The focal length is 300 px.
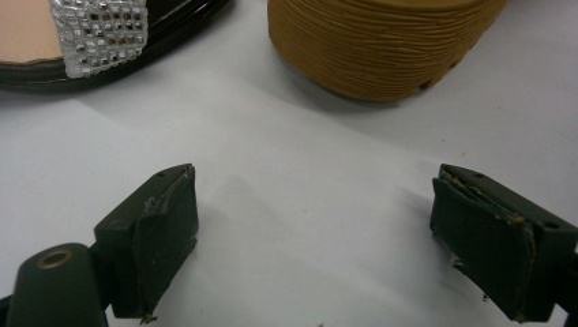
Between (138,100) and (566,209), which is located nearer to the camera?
(566,209)

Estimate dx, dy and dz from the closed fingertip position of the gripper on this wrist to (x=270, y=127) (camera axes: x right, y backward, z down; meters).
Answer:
(-0.016, -0.011, -0.023)

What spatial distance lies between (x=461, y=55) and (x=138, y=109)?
14.0 cm

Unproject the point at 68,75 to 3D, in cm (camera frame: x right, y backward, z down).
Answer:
(-9.1, -12.2, -3.7)

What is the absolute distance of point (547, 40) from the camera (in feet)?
0.485

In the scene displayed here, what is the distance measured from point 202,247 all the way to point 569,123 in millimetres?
156

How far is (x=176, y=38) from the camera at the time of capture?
143mm

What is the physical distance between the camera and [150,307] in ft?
0.213

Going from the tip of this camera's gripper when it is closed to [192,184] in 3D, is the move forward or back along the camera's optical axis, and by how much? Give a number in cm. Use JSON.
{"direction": "back", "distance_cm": 2.5}

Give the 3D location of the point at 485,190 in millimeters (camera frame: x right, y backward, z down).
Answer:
(48, -71, 6)

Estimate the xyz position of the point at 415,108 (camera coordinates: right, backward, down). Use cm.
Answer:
(5.5, -12.8, -2.4)

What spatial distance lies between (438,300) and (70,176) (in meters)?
0.138

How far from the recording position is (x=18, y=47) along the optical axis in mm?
150

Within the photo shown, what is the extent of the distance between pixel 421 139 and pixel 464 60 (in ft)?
0.179

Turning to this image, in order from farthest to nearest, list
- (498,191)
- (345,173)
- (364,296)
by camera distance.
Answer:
(345,173)
(364,296)
(498,191)

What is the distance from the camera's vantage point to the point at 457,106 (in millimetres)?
128

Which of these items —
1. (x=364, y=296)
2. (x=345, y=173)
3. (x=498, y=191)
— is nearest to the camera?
(x=498, y=191)

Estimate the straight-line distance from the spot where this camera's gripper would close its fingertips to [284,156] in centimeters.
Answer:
1.6

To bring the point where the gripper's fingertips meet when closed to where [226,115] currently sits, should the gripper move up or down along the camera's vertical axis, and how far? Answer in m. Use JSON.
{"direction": "up", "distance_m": 0.029}

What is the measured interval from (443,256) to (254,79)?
0.342ft

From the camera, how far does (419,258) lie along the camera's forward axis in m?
0.098

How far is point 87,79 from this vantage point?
0.434ft

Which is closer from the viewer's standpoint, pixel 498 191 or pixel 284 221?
pixel 498 191

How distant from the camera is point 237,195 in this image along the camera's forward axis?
0.357 ft

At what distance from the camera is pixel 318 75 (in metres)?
0.121

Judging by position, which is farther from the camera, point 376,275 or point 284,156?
point 284,156

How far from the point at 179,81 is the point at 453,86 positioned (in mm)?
125
